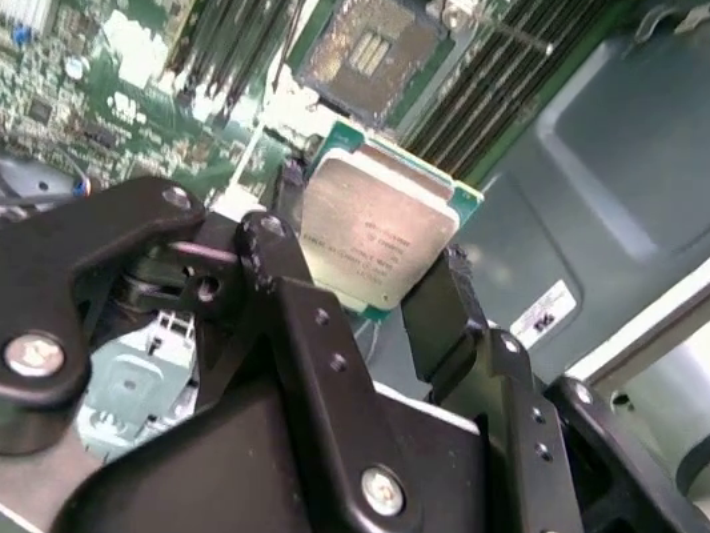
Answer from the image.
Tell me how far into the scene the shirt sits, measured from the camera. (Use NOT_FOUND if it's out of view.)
NOT_FOUND
